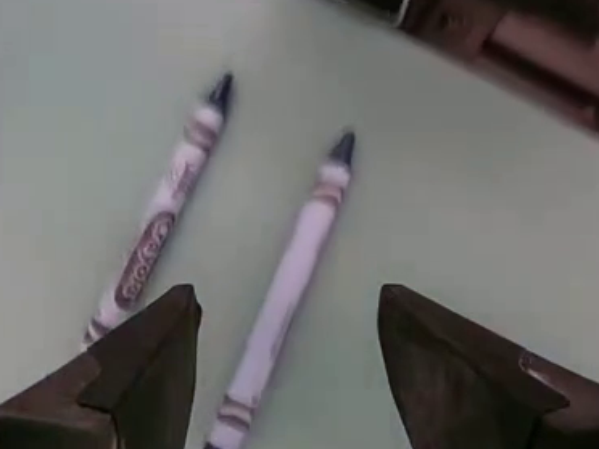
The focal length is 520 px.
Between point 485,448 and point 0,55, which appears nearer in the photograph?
point 485,448

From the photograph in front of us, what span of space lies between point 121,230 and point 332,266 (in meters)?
0.059

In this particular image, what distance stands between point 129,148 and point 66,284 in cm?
4.2

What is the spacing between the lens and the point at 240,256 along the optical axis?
5.51 inches

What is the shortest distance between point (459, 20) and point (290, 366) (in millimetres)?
103

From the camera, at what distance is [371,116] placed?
0.148 m

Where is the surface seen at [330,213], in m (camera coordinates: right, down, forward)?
(0.008, -0.003, 0.141)

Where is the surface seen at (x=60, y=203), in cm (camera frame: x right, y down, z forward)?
(-6.9, -0.6, 14.3)

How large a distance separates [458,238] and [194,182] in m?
0.072

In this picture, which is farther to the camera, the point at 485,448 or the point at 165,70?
the point at 165,70

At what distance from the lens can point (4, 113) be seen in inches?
6.04

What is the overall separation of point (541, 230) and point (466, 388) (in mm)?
77

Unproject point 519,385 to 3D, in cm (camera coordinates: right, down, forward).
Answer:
(2.7, 2.0, 6.8)

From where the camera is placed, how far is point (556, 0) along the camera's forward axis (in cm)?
13.0

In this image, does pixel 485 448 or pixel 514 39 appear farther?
pixel 514 39

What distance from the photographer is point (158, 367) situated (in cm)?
7.2

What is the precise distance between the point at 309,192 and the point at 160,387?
0.080m

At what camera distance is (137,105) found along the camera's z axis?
15.1 centimetres

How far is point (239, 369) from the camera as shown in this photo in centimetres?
13.3

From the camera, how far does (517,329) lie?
0.435 ft

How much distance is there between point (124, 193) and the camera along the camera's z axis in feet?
0.472
